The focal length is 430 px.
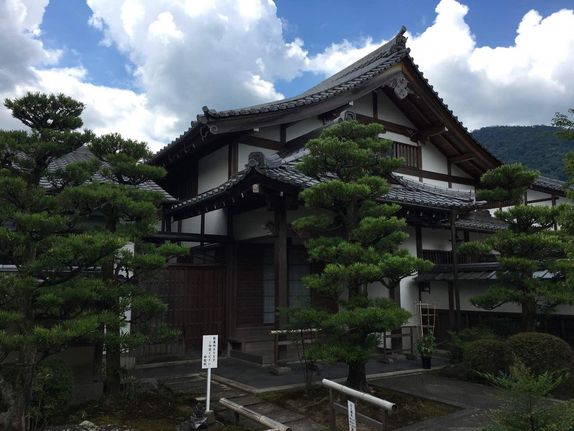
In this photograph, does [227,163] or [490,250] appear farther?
[227,163]

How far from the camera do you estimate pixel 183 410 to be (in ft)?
22.3

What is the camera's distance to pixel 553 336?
8367 mm

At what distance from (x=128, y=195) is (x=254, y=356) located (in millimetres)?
5510

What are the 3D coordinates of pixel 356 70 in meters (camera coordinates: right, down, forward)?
(2.57, -5.31, 15.80)

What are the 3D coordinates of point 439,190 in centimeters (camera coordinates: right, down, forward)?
(483, -79, 1362)

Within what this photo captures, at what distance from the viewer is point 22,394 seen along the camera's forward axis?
5555 millimetres

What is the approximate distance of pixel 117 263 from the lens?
22.4 ft

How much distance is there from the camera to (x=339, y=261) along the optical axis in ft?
23.2

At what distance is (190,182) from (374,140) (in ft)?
27.0

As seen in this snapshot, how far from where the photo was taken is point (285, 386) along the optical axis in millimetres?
8125

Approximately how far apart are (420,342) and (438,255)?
3.97 metres

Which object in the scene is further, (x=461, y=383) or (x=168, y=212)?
(x=168, y=212)

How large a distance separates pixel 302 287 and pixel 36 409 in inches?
329

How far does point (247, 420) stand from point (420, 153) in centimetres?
1154

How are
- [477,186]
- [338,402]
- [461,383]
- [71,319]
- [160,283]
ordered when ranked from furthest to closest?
[477,186] → [160,283] → [461,383] → [338,402] → [71,319]

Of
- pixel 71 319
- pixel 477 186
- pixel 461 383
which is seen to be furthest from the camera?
pixel 477 186

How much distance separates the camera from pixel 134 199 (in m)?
6.93

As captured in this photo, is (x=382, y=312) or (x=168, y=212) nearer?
(x=382, y=312)

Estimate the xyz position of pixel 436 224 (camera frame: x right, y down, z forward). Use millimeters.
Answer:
(4345, 253, 12492)

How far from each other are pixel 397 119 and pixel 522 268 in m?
7.37

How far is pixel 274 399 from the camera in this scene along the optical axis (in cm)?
736

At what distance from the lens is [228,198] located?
395 inches
